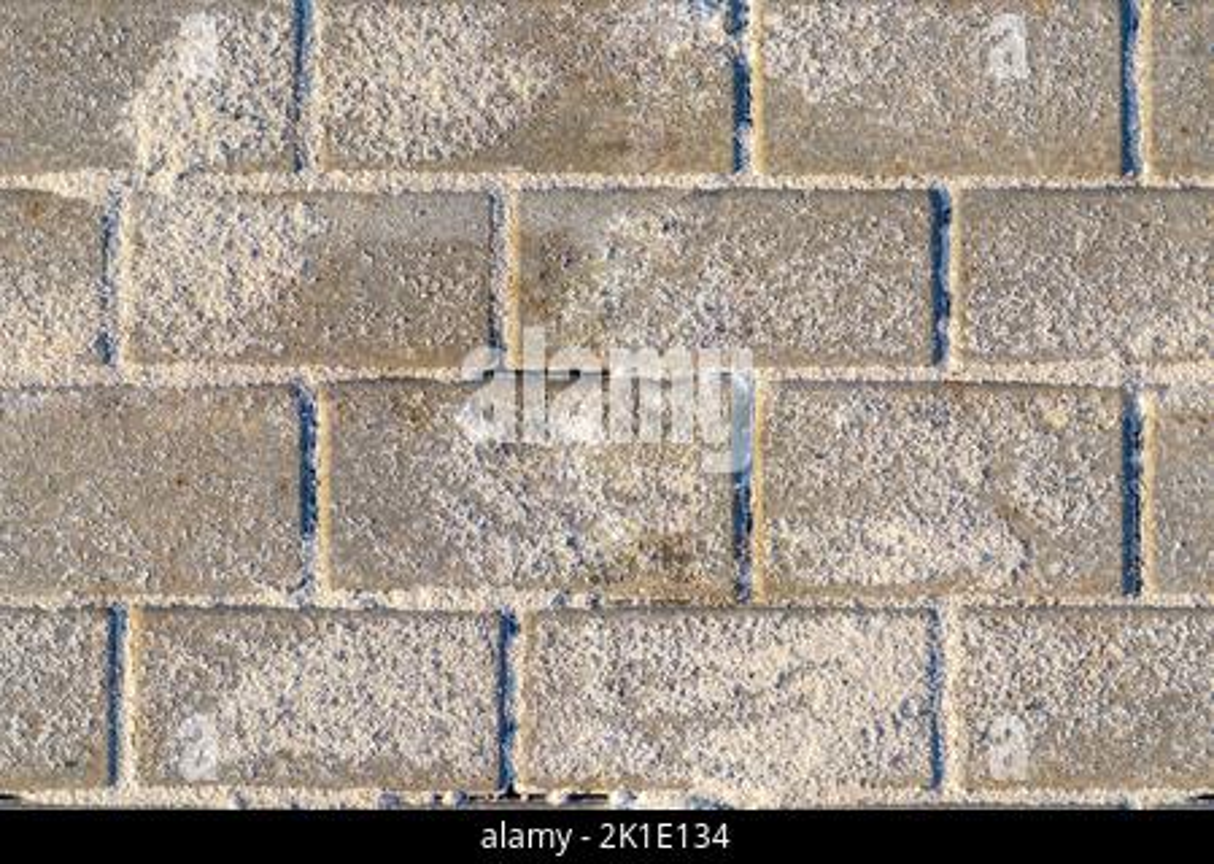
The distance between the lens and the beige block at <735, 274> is 38 inches.
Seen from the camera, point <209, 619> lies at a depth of 38 inches.
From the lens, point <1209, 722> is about 38 inches away.
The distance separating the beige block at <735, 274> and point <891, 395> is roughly 4 inches.
